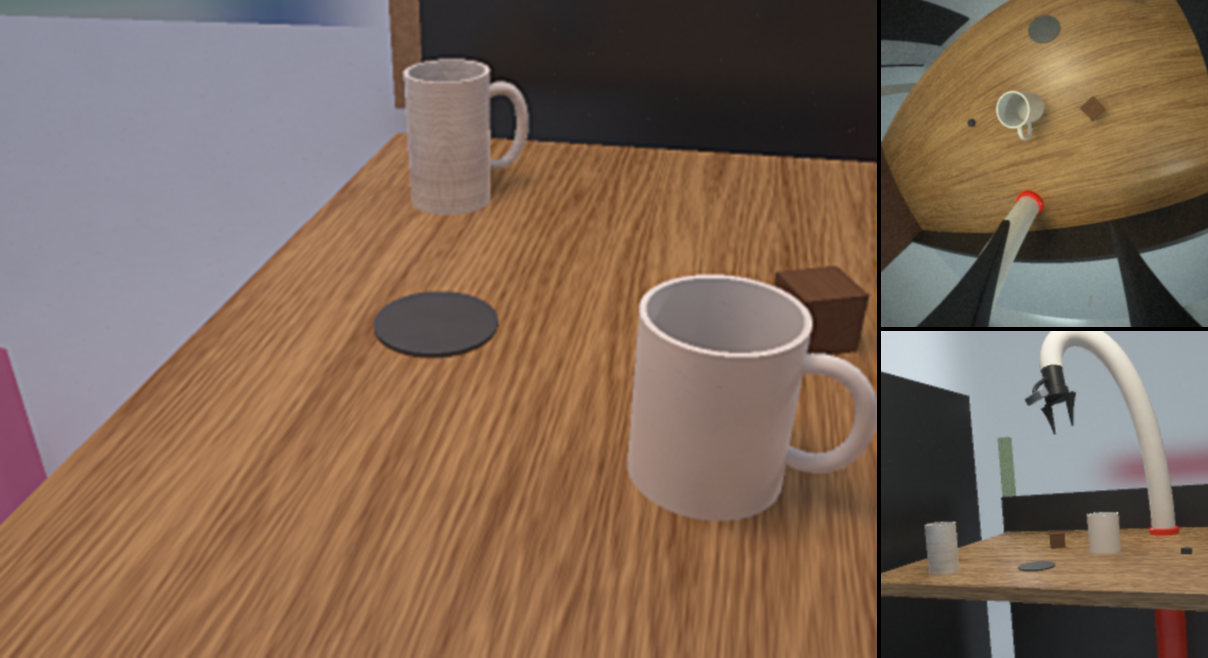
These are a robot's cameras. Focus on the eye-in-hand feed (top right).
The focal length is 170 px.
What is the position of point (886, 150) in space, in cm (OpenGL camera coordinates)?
(-112.8, 8.7, -82.7)

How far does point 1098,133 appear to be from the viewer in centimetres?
39.8

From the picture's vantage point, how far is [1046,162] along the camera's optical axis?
1.546 feet

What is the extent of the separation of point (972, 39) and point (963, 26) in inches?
56.70

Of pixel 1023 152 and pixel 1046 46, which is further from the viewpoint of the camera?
pixel 1023 152

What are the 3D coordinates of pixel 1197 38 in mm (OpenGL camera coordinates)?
(522, 445, -291)

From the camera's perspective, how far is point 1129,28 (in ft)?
0.90

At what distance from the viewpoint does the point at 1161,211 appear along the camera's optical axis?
39.7 cm

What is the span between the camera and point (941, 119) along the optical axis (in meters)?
0.54

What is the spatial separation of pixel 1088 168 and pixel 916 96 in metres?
0.76

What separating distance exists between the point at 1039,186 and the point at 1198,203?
19.39 inches

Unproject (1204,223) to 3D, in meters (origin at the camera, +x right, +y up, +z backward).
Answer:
(0.398, -0.153, -0.264)

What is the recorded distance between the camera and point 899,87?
1170 millimetres

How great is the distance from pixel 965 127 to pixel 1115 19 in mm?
547

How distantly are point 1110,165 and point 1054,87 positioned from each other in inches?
9.79

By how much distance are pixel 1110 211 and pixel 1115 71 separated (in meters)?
0.39

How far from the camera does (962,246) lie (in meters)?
0.64

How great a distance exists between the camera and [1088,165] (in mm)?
436

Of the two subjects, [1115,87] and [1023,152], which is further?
[1023,152]

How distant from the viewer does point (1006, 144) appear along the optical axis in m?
0.49

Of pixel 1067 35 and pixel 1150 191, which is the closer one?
pixel 1067 35
